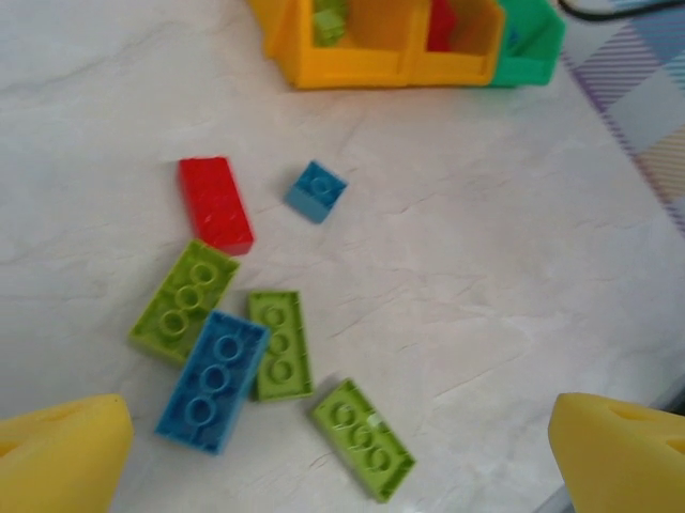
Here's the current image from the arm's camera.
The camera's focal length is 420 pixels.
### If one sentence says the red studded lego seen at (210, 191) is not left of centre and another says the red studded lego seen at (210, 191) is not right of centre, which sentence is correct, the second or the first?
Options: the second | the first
the second

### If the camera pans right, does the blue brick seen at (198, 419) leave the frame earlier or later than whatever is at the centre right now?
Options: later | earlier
earlier

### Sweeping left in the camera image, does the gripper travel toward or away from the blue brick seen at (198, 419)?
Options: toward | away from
toward

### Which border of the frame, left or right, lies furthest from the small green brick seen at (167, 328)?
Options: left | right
right

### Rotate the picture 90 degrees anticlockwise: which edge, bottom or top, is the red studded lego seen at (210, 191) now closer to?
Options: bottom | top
bottom

